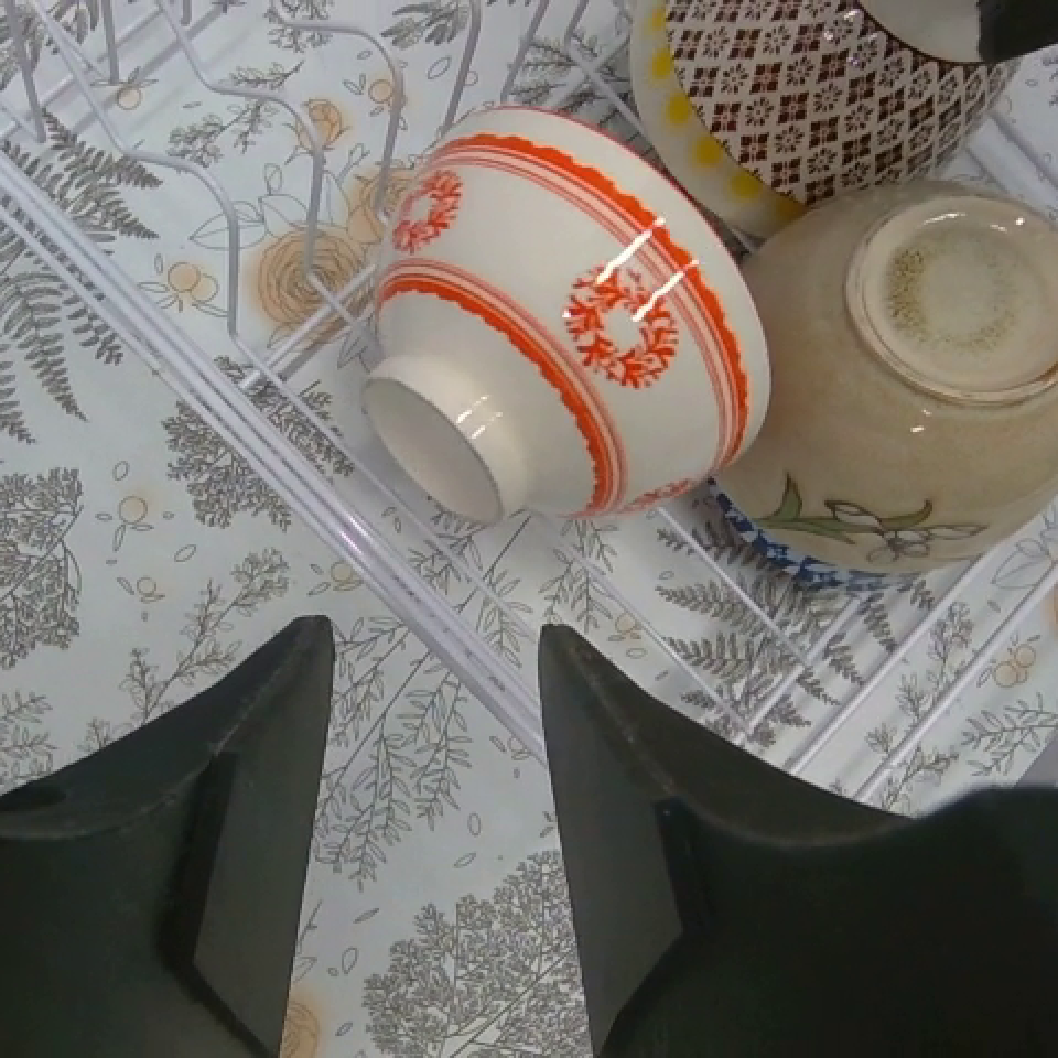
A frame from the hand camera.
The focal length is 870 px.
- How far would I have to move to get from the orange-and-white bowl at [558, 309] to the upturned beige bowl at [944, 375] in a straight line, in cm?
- Looks like 10.2 cm.
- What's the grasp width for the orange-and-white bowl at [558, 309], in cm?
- Probably around 8.8 cm.
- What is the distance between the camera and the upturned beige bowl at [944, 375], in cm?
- Depth: 21.2 cm.
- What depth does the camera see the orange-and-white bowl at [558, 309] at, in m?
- Approximately 0.188 m.
